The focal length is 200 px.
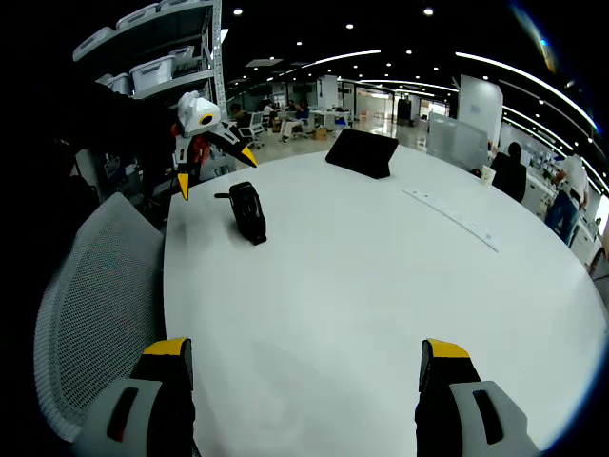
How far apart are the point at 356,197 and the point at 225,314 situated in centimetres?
33.3

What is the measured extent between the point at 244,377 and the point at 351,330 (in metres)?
0.123

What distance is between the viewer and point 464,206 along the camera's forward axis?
0.374 metres

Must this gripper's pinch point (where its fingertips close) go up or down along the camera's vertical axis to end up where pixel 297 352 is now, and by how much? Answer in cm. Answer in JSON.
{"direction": "down", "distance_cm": 5.1}

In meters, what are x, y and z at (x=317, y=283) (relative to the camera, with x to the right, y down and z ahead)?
(0.014, 0.053, 0.250)

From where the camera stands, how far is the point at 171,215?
443mm

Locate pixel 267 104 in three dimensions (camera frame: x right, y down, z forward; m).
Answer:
(-1.058, -3.754, 4.542)

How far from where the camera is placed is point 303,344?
18.9cm

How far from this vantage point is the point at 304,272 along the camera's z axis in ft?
0.863

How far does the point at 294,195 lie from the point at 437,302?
0.348 m

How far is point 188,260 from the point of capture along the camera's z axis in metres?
0.296

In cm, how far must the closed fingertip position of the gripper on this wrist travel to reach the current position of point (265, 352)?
9.1

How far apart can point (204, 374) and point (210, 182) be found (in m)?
0.595

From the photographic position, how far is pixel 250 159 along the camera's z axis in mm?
360

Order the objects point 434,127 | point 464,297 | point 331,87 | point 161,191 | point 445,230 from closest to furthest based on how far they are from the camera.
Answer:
1. point 464,297
2. point 445,230
3. point 434,127
4. point 161,191
5. point 331,87

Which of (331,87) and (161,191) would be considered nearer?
(161,191)

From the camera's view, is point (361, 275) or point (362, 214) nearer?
point (361, 275)

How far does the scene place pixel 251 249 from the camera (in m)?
0.305

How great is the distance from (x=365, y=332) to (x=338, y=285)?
0.071m

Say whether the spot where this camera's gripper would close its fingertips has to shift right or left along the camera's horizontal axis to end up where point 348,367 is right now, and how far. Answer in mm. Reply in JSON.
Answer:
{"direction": "right", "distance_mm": 37}

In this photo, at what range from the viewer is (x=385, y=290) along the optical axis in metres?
0.232

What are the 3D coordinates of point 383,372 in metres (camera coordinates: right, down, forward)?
(0.075, 0.129, 0.157)

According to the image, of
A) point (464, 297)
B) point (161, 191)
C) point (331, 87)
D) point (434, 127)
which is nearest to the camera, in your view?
point (464, 297)

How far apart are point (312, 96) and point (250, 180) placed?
579.4 centimetres

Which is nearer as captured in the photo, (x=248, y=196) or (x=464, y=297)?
(x=464, y=297)

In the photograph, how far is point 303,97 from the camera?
4.739 m

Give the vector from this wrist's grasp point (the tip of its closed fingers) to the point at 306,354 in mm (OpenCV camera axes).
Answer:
(-4, 52, 55)
